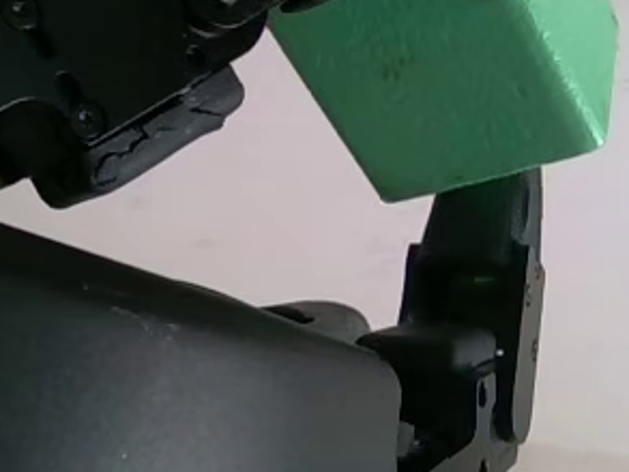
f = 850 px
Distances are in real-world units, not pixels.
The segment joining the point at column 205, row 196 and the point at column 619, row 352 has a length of 304 mm.
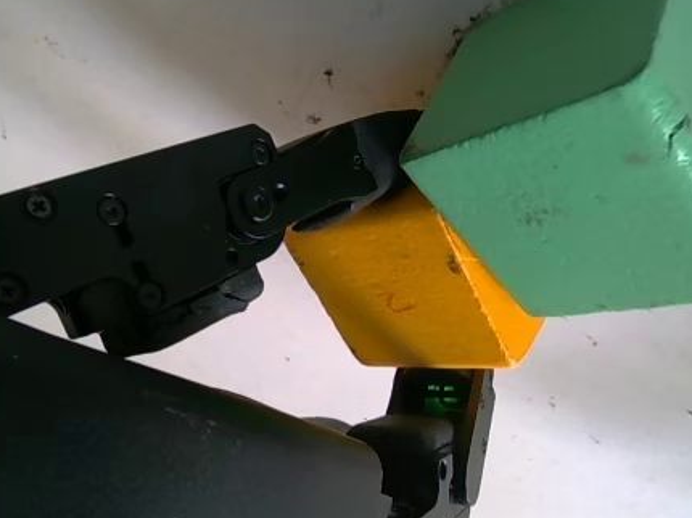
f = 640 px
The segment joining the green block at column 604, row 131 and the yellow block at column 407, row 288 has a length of 53 mm.
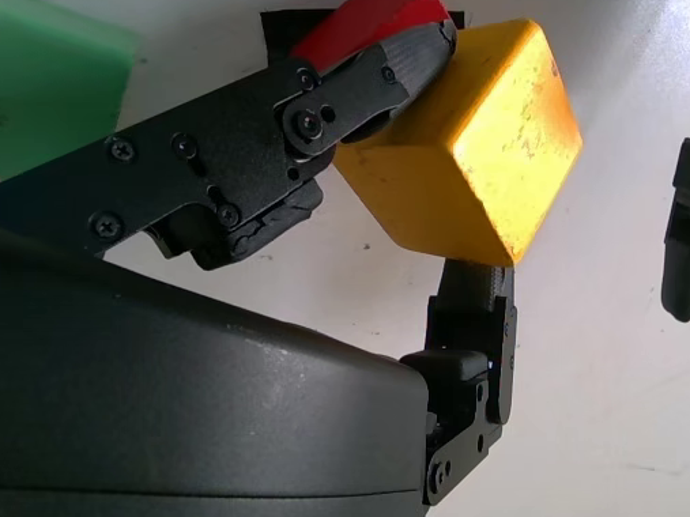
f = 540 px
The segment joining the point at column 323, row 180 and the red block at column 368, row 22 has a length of 81 mm.
